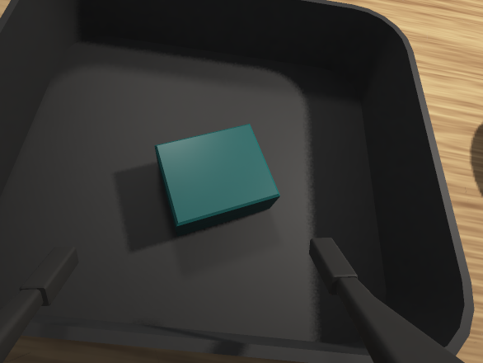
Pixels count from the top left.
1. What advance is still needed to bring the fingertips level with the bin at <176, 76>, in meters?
Around 0.156 m.
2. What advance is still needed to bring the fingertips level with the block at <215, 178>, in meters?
Around 0.064 m.
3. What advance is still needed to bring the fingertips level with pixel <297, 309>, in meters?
Around 0.038 m.
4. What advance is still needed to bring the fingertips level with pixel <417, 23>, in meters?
Around 0.239 m.
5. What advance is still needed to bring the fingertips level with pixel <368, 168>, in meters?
Around 0.110 m.
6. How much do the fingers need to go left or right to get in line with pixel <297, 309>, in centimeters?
Right: 6.0 cm.
